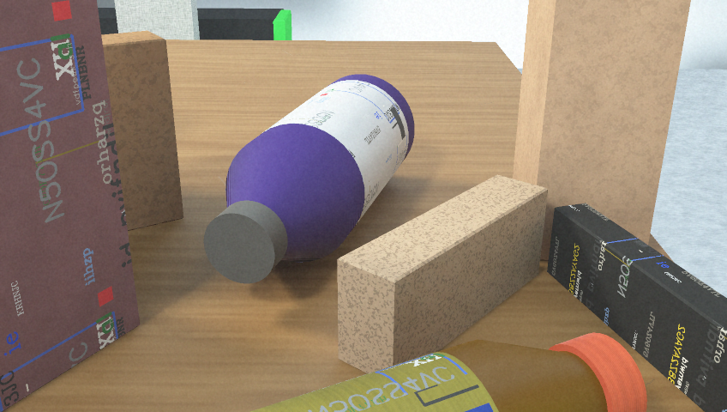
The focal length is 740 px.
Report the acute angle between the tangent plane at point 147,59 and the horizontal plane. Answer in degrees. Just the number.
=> 90
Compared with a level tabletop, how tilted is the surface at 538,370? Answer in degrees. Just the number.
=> 29
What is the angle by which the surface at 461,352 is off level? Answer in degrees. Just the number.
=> 17
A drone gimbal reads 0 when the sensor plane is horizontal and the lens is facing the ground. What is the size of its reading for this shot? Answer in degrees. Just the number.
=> 67
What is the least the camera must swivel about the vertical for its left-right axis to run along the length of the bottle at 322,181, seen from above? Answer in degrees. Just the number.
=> 73
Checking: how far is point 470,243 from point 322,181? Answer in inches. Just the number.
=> 3
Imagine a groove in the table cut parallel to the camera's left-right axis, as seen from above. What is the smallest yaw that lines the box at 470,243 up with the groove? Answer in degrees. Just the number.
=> 50
